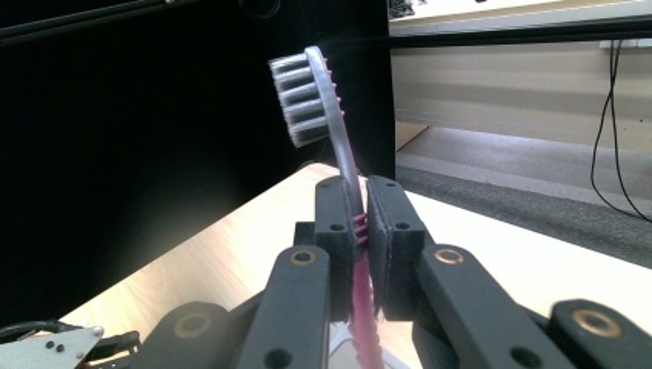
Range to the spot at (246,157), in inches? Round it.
51 inches
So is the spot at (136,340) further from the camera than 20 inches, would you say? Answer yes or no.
No
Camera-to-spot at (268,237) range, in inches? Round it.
20 inches
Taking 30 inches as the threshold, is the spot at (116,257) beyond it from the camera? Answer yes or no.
Yes
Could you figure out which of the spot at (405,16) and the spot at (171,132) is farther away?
The spot at (405,16)
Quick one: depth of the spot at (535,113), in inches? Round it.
50 inches
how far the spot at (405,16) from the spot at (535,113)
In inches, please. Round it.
27 inches
